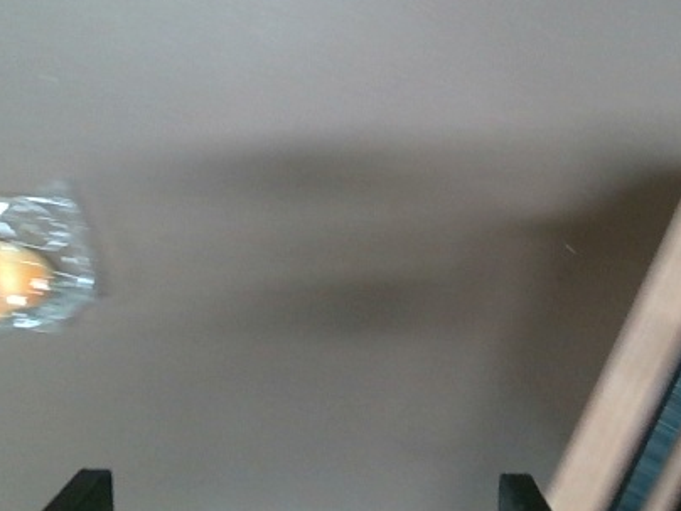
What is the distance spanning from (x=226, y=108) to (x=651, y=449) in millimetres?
306

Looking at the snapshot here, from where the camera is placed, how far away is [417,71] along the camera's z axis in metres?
0.406

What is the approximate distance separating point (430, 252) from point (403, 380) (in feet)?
0.321

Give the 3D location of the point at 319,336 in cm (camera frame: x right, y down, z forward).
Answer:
(-1.5, 5.6, 45.8)

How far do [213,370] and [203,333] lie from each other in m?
0.029

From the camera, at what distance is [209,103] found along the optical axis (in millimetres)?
404

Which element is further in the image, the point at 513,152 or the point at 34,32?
the point at 513,152

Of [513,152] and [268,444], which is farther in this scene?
[268,444]

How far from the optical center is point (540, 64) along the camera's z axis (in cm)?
41.0

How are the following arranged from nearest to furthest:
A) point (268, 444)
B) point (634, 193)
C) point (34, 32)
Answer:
1. point (34, 32)
2. point (634, 193)
3. point (268, 444)

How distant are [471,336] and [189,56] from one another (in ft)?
0.874

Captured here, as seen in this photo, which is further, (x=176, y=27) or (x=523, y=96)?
(x=523, y=96)

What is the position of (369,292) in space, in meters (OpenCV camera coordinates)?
(0.020, 0.025, 0.450)

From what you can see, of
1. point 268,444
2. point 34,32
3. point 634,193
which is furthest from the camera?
point 268,444

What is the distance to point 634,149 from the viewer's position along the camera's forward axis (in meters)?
0.433

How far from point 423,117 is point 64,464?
0.349m

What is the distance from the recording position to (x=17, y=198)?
1.343 feet

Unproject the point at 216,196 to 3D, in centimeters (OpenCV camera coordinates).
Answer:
(-8.0, -3.8, 42.2)

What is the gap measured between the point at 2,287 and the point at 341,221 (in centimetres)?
21.3

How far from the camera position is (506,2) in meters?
0.397

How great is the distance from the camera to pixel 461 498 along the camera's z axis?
0.510m

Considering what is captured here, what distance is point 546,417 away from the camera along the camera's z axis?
0.493 meters

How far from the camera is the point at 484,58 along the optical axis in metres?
0.407
